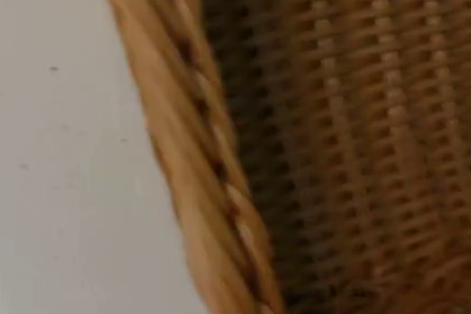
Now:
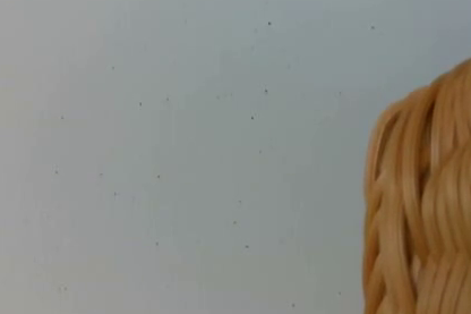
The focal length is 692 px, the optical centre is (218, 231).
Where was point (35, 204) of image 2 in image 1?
out of view
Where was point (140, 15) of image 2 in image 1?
out of view
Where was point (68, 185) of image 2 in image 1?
out of view
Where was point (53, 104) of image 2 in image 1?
out of view
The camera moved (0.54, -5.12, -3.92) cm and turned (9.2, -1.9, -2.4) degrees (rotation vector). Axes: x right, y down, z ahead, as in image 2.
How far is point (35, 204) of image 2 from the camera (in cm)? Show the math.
In image 1: out of view, so can't triangulate
Depth ≈ 22.3 cm
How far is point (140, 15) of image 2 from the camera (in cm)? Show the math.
In image 1: out of view, so can't triangulate
Depth ≈ 24.3 cm
